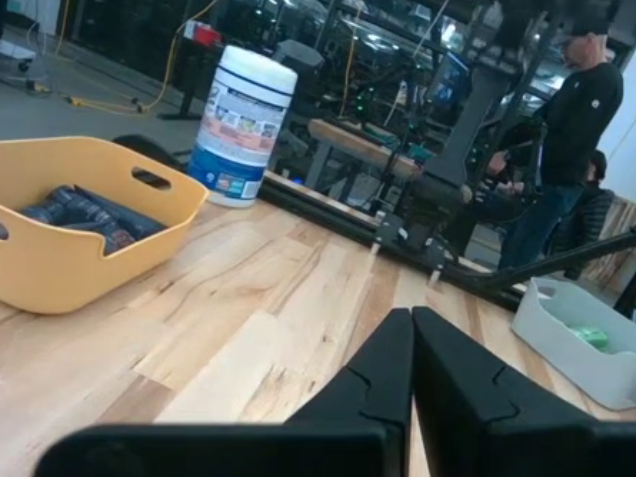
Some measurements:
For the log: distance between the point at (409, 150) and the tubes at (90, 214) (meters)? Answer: 1.8
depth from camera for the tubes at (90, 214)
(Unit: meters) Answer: 0.5
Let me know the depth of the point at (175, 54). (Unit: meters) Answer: 4.8
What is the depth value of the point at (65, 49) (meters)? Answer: 4.9
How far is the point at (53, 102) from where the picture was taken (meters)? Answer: 3.9
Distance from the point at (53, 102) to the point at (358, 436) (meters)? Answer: 4.5
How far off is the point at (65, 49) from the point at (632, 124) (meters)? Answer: 5.7
